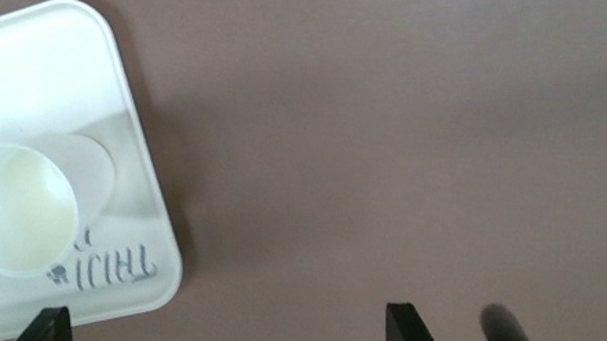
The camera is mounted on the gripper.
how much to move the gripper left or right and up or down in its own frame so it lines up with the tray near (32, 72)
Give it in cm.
14.4 centimetres left; 6.8 centimetres up

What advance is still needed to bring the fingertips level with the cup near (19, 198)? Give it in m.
about 0.169 metres

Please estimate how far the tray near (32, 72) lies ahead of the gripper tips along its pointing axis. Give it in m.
about 0.207 metres

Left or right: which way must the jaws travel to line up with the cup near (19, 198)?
left

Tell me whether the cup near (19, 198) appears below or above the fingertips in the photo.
above

